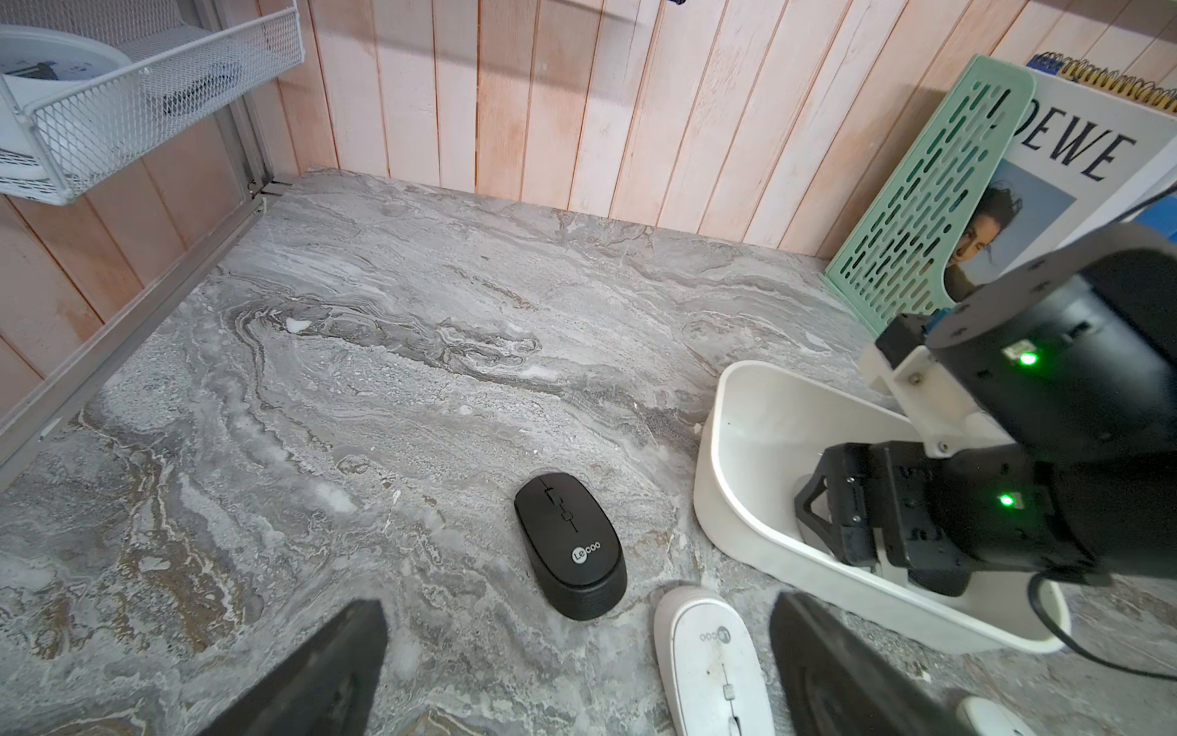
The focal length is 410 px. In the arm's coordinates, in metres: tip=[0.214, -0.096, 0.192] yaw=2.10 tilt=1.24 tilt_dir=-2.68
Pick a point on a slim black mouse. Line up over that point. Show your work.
Slim black mouse: pixel (574, 545)
Going straight down, the gripper lands at: (516, 717)
Offset right in the picture ≈ 0.026 m
Offset up in the picture ≈ 0.079 m
Picture right, in the arm's axes = (cos(yaw), sin(yaw)) = (cos(2.10), sin(2.10)) = (-0.505, 0.863)
Picture up, in the arm's axes = (-sin(yaw), cos(yaw)) = (-0.863, -0.505)
Move = offset right * picture right + offset up * picture up = 0.026 * (-0.505, 0.863) + 0.079 * (-0.863, -0.505) = (-0.081, -0.017) m
New position = tip + move = (0.214, -0.096) + (-0.081, -0.017) = (0.133, -0.113) m
Distance to move = sqrt((-0.081)^2 + (-0.017)^2) = 0.083 m
Already lined up (within 0.02 m)? 0.083 >= 0.02, so no
